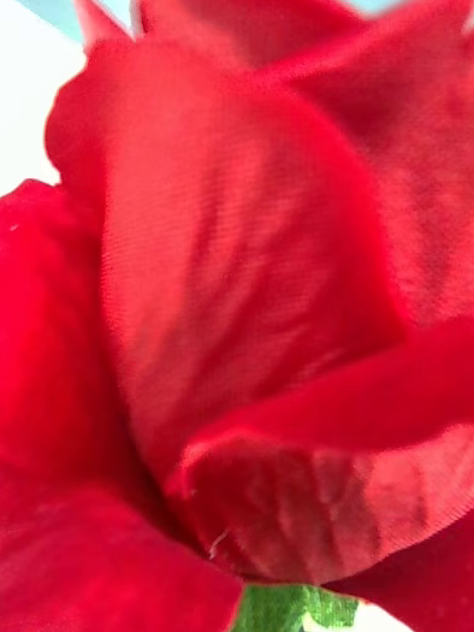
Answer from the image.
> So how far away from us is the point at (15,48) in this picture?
~25.4 centimetres.
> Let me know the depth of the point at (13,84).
~25.3 centimetres.
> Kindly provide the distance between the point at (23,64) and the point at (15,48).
~0.8 centimetres.
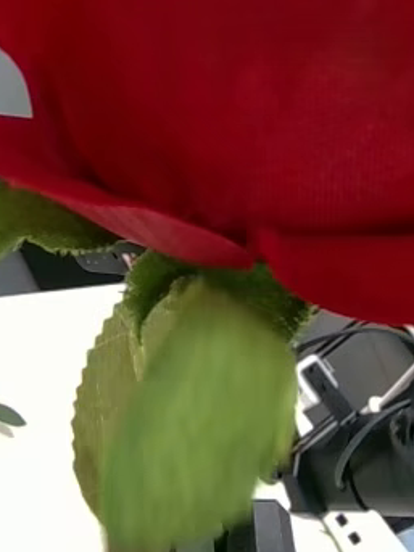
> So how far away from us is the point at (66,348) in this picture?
~75.9 centimetres.
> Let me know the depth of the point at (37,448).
~62.6 centimetres.
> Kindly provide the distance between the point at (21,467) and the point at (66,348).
~18.4 centimetres.
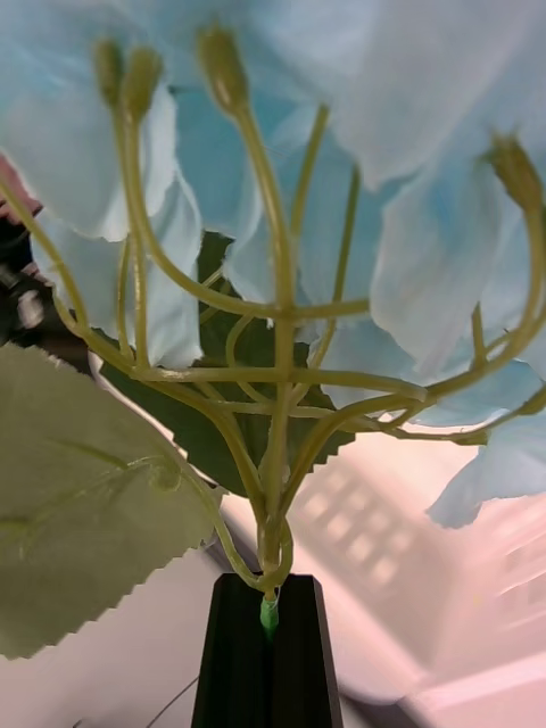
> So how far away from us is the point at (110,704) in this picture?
~147.2 centimetres.
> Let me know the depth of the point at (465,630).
~32.7 centimetres.
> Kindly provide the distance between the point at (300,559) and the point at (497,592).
~14.8 centimetres.
